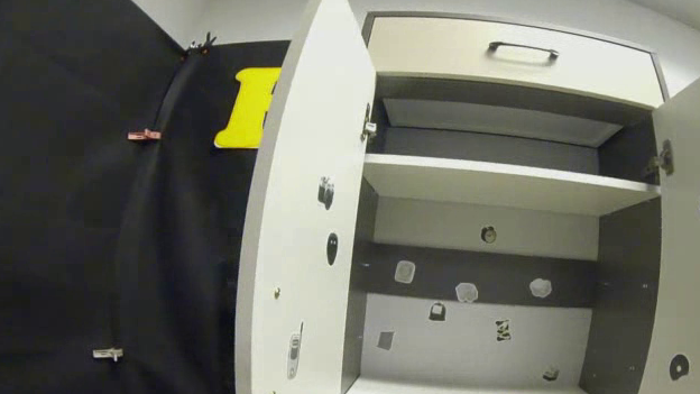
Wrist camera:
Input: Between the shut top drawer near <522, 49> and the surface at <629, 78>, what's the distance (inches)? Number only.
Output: 7.2
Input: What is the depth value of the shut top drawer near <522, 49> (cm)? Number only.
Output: 46.8
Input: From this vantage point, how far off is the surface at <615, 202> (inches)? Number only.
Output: 19.0
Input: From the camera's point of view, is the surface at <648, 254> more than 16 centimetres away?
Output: Yes.
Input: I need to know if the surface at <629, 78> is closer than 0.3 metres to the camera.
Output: No.
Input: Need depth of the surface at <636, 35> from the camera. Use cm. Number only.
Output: 83.8
